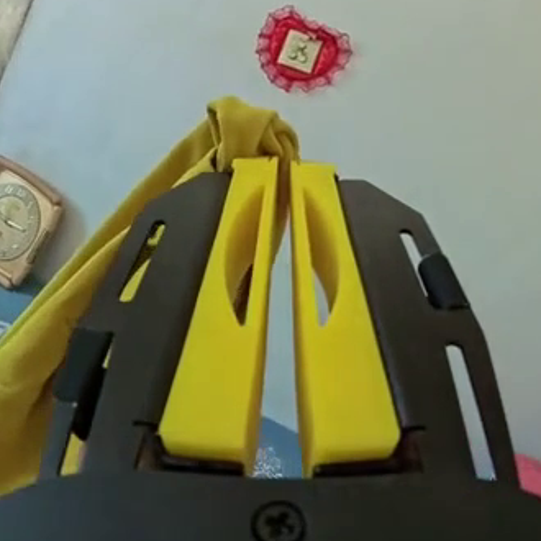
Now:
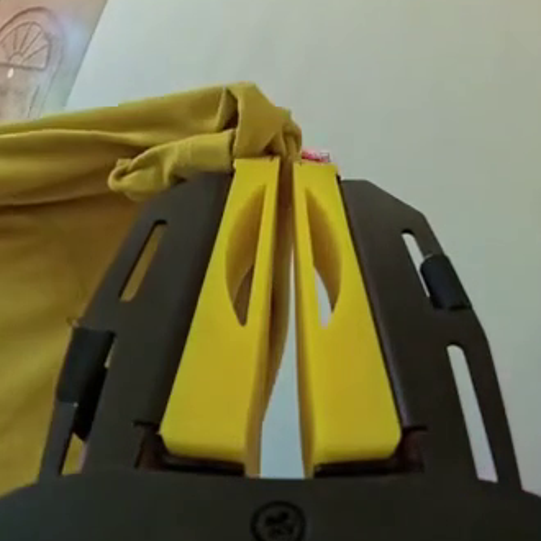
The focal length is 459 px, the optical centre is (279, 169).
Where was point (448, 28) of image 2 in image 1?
out of view
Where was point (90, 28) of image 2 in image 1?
out of view
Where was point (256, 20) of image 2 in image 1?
out of view
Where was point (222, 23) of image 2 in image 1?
out of view
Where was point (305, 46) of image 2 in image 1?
out of view
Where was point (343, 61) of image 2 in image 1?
out of view
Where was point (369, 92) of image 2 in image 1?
out of view
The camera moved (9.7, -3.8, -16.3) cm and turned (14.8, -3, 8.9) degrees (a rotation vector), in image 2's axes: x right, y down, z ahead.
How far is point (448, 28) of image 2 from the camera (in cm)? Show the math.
In image 1: out of view, so can't triangulate
Depth by eye: about 185.5 cm
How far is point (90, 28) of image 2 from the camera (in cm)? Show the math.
In image 1: out of view, so can't triangulate
Depth by eye: about 246.0 cm
